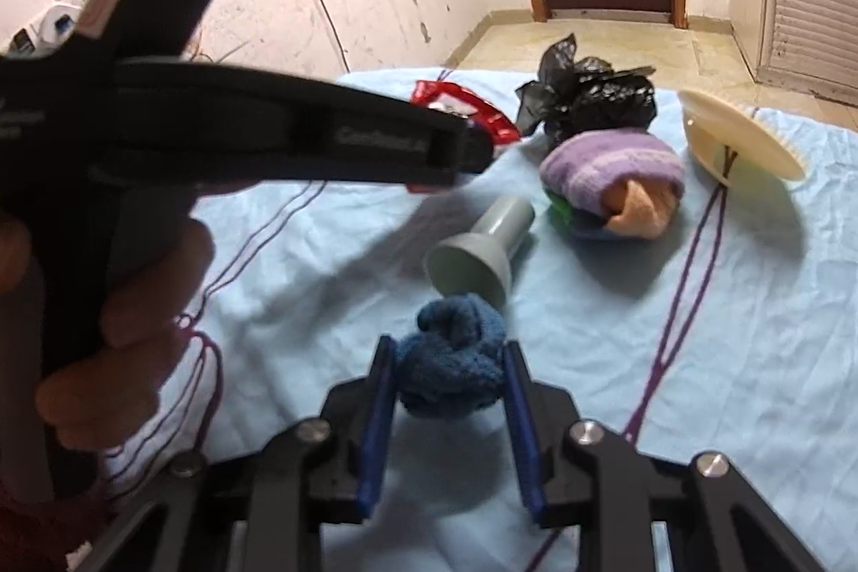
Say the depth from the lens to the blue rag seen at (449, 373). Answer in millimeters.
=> 105 mm
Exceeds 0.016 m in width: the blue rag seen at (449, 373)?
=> yep
